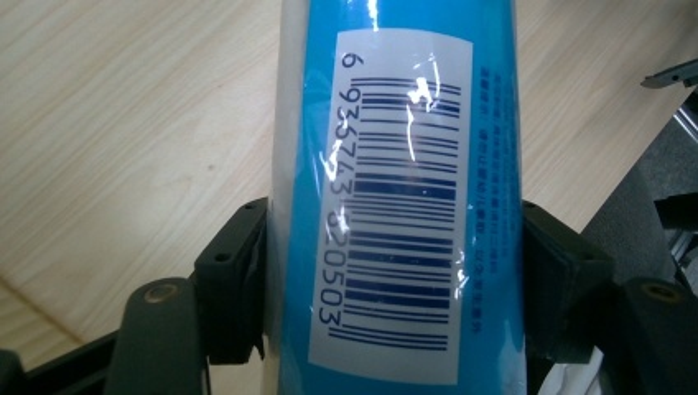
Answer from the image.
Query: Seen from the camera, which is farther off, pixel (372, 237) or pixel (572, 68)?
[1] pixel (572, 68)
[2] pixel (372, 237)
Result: [1]
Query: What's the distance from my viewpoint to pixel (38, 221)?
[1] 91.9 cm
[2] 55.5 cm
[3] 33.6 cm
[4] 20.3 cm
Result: [4]
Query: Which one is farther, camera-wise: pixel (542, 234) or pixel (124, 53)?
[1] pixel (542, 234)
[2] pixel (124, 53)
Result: [2]
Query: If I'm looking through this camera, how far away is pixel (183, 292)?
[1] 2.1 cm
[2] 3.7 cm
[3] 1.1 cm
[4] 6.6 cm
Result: [4]
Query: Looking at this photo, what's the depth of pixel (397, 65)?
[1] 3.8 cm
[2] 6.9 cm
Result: [2]
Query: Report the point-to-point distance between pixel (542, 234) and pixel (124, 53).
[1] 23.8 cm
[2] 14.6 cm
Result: [1]
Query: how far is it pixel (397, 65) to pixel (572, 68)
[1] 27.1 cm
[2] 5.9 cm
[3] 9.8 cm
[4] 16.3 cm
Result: [1]
